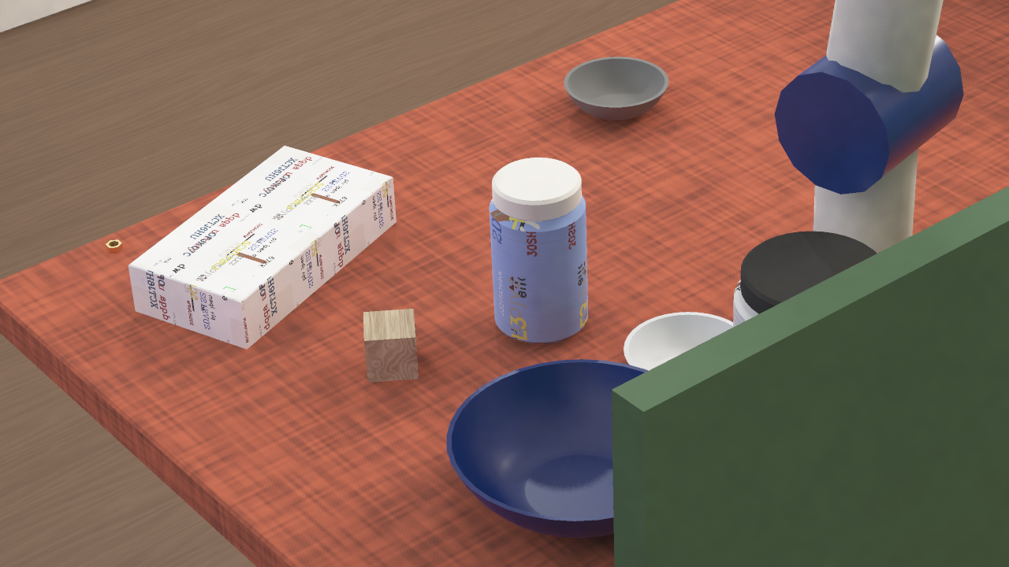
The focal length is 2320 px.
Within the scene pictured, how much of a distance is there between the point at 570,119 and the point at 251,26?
1.62 meters

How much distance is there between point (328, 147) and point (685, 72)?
0.932ft

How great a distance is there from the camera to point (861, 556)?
1.08 m

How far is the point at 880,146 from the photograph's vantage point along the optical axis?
4.367 feet

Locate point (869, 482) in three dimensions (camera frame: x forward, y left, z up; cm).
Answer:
(106.2, -16.7, -9.1)

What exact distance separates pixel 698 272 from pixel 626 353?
13.1 centimetres

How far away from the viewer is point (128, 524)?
7.748ft

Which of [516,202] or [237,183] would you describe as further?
[237,183]

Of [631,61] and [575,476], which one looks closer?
[575,476]

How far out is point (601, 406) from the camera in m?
1.39

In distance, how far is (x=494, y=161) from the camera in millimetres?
1677

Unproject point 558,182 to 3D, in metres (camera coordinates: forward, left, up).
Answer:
(1.440, -0.033, 0.063)

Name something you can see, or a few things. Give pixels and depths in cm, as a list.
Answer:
- box [262,246]: 152.5 cm
- bowl [616,87]: 175.1 cm

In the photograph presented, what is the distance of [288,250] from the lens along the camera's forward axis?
4.983 feet

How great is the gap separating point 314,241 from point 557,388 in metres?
0.22

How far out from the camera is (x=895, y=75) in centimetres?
133.0

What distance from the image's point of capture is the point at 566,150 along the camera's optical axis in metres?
1.69

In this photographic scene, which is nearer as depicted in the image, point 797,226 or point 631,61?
point 797,226
